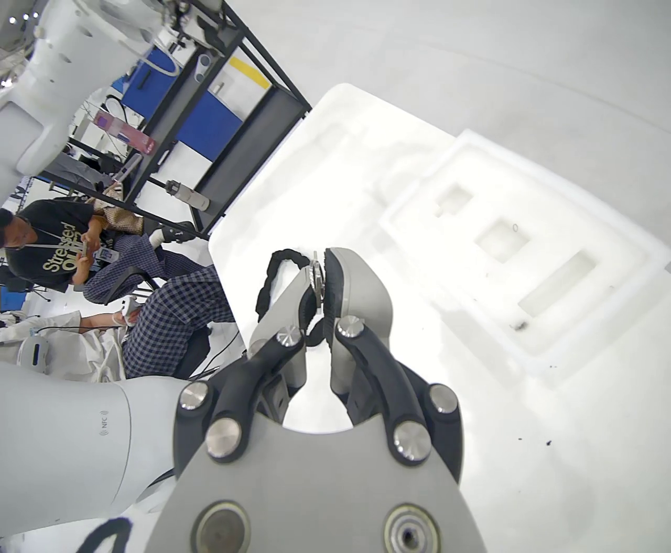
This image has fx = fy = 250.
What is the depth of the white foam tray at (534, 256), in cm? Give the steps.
True span ≈ 20.3 cm
Opposite edges: (463, 306), (575, 185)
Span in the image = sqrt((575 - 463)^2 + (306 - 185)^2) = 165 px
Distance from the camera = focal length * true span / span in the image = 250 * 20.3 / 165 = 30.8 cm
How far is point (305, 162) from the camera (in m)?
0.626
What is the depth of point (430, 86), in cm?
121.5
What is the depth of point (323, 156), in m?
0.596
